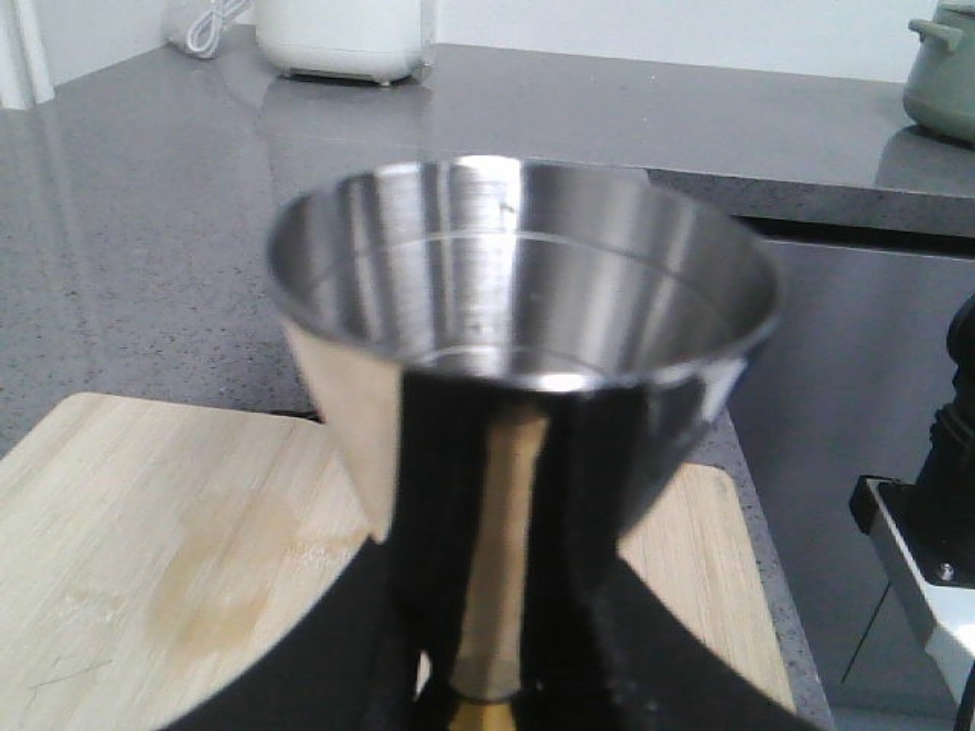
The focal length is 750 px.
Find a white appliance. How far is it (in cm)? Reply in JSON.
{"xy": [345, 40], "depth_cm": 91.1}
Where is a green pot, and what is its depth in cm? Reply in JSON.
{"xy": [945, 75], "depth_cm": 86.9}
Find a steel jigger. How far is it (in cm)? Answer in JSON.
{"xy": [518, 335], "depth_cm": 12.0}
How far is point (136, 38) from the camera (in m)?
0.99
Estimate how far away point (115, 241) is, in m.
0.50
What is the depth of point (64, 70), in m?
0.84
